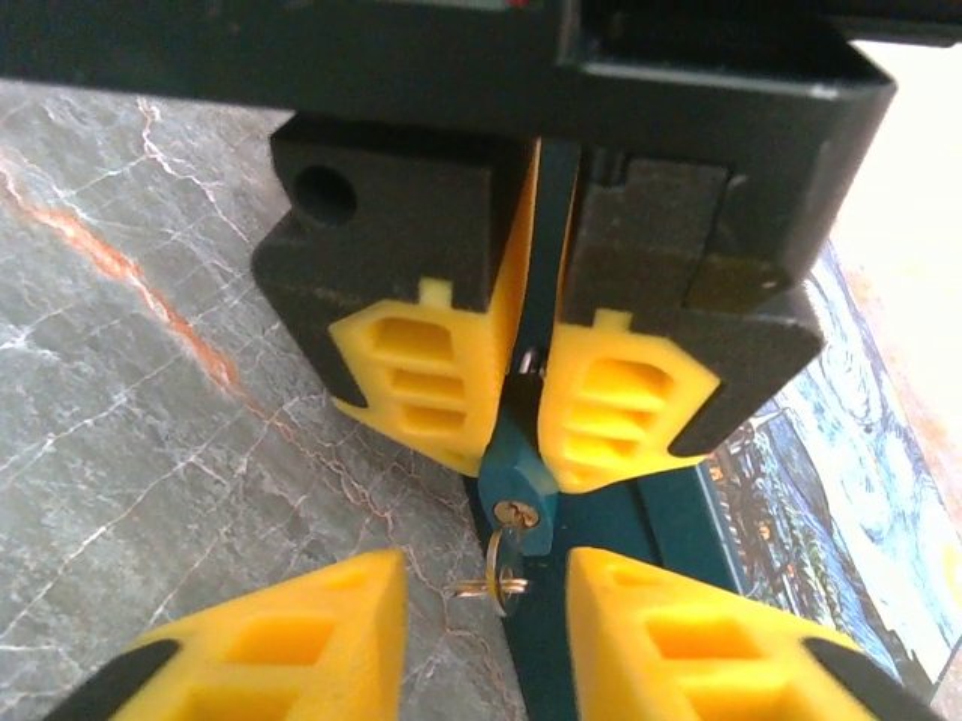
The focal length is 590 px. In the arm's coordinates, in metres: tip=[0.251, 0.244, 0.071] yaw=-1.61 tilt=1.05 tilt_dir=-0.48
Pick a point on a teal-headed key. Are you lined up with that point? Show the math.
Teal-headed key: pixel (519, 482)
Where the gripper would land if lowered vertically: (337, 595)
Gap right in the picture: about 0.002 m
Gap up in the picture: about 0.014 m
Picture right, in the arm's axes = (cos(yaw), sin(yaw)) = (cos(-1.61), sin(-1.61)) = (-0.039, -0.999)
Picture up, in the arm's axes = (-sin(yaw), cos(yaw)) = (0.999, -0.039)
Move = gap right * picture right + gap up * picture up = 0.002 * (-0.039, -0.999) + 0.014 * (0.999, -0.039) = (0.014, -0.003) m
Target = tip + move = (0.251, 0.244) + (0.014, -0.003) = (0.265, 0.241) m
Length of the move = sqrt(0.014^2 + (-0.003)^2) = 0.014 m
Lined up (within 0.02 m)? 0.014 < 0.02, so yes
